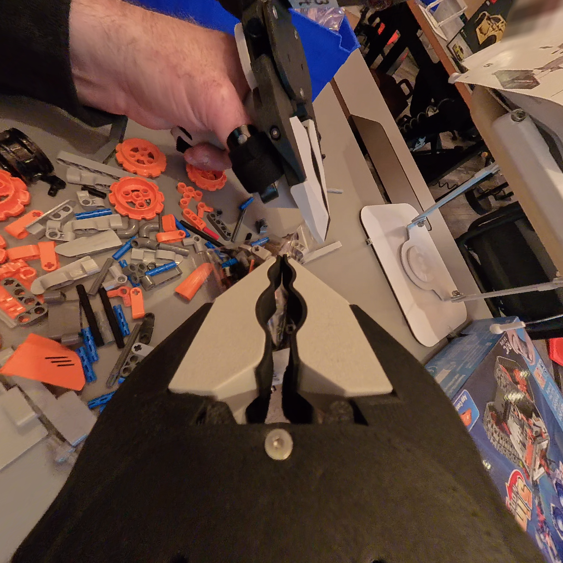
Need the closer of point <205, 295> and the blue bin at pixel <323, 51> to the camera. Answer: Point <205, 295>
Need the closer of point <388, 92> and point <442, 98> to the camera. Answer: Point <442, 98>
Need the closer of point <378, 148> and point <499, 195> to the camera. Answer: Point <378, 148>
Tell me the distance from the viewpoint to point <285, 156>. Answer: 15.9cm
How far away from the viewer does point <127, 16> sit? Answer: 13.7cm
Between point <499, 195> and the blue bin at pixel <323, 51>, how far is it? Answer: 393.3cm
